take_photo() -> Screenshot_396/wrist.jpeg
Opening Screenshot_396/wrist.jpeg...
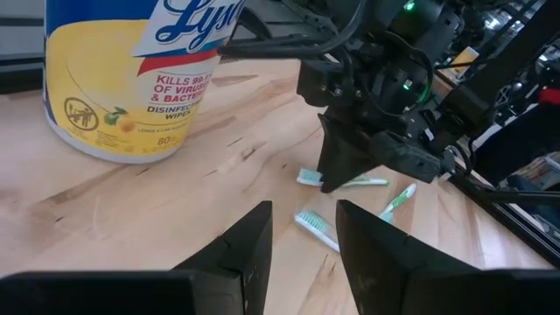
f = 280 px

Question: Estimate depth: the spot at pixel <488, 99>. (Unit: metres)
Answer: 0.466 m

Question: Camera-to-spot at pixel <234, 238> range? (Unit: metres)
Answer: 0.073 m

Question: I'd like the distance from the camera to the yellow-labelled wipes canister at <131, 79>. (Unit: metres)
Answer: 0.173 m

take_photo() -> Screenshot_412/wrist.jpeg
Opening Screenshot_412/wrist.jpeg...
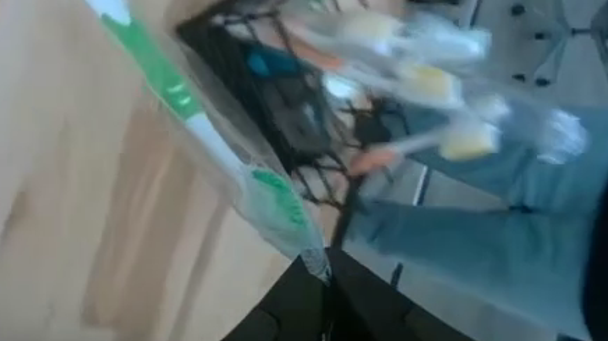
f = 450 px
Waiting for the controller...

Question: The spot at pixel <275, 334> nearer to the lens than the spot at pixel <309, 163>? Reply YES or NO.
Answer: YES

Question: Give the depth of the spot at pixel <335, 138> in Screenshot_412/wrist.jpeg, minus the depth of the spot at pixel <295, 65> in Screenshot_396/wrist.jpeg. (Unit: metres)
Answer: -0.283 m

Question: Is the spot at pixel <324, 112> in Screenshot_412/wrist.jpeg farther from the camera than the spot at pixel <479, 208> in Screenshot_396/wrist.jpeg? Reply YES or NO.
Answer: NO

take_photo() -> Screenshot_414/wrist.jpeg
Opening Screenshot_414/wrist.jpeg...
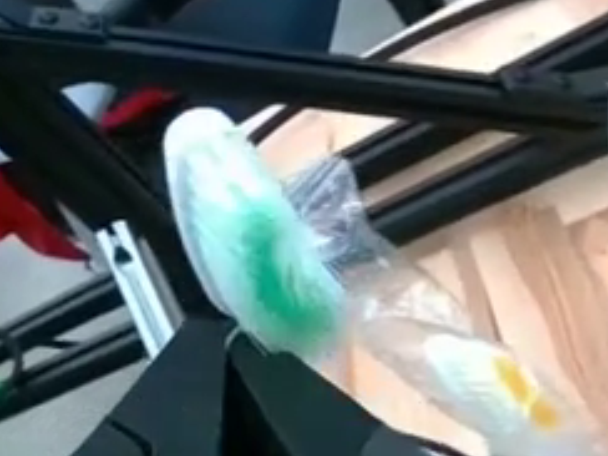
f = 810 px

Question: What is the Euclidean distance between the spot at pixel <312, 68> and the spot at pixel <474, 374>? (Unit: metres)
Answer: 0.231 m

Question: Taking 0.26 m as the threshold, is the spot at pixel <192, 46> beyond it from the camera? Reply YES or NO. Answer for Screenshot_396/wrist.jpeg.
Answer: NO

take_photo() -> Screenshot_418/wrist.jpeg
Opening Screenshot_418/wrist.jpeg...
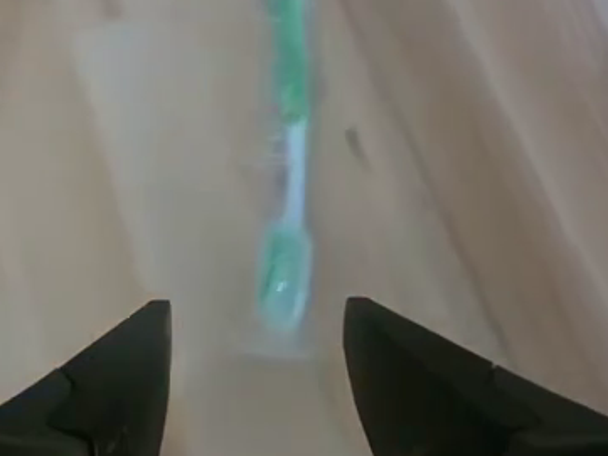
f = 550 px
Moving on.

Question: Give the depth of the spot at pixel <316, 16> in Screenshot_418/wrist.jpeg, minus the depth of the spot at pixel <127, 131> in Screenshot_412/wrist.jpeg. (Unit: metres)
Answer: -0.098 m

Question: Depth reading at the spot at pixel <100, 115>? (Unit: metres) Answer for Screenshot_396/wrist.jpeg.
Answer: 0.188 m

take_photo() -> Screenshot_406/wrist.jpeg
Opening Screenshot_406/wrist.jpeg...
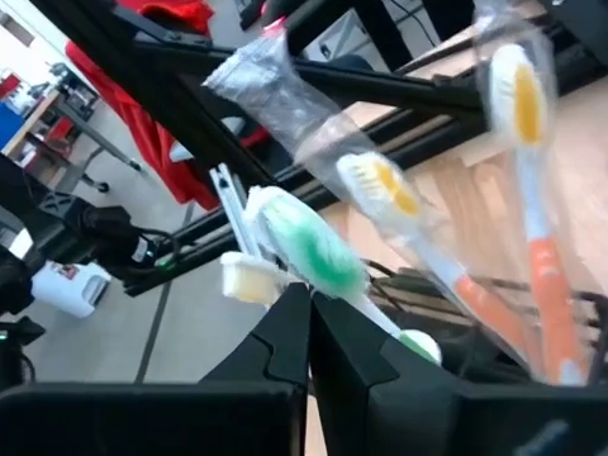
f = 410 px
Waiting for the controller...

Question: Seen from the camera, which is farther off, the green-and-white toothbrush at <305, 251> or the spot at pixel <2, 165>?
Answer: the spot at pixel <2, 165>

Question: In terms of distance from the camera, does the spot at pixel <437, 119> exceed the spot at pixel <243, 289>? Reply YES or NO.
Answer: YES

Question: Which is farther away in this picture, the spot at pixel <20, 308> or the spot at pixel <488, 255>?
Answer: the spot at pixel <20, 308>

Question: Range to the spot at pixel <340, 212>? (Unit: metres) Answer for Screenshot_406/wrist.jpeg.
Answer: 0.423 m

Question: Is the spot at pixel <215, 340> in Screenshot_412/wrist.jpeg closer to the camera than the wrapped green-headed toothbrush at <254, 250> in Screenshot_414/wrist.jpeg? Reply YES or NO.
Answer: NO

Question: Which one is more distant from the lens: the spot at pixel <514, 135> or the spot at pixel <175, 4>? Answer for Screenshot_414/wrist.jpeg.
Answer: the spot at pixel <175, 4>

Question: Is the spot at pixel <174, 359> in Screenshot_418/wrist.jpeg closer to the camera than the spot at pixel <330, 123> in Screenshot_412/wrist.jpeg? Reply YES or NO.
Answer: YES

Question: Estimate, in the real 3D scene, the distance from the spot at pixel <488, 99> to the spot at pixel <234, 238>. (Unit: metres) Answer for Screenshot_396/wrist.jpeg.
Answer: 0.544 m

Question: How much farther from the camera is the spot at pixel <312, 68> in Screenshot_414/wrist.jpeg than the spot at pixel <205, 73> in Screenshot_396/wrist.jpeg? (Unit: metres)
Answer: 0.178 m

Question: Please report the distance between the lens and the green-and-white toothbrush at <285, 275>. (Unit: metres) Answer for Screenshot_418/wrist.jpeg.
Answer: 0.172 m

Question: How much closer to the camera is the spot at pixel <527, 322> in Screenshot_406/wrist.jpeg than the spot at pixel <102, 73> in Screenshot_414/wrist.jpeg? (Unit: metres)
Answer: 0.202 m

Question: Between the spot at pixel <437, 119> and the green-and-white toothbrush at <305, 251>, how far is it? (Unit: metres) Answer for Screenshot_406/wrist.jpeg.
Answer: 0.326 m

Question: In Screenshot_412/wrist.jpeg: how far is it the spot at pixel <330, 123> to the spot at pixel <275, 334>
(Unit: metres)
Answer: 0.235 m

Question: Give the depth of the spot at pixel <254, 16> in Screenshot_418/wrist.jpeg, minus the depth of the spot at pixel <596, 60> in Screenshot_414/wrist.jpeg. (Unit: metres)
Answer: -0.255 m

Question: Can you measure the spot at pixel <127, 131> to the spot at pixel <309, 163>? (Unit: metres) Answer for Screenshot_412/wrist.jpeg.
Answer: 0.123 m

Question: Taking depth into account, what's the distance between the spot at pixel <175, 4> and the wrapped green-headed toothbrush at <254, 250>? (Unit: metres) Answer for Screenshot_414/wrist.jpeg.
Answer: 0.696 m

